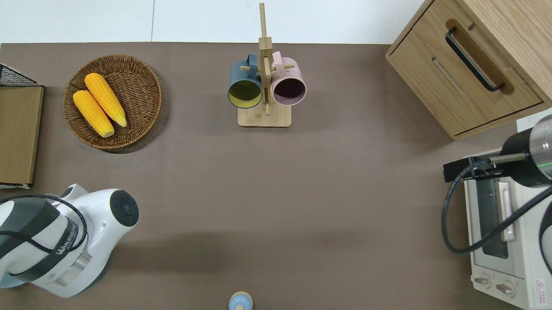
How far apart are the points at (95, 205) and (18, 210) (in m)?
0.10
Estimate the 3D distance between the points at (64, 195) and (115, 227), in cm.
18.2
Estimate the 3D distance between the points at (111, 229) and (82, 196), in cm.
9.4
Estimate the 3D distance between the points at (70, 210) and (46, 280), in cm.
12.1
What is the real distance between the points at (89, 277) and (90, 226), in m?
0.08
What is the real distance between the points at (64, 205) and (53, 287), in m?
0.15
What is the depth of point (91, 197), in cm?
51.2
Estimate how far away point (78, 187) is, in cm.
61.4
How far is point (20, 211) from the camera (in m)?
0.40
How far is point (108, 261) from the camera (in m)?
0.50
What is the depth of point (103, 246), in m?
0.48
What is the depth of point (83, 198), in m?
0.52
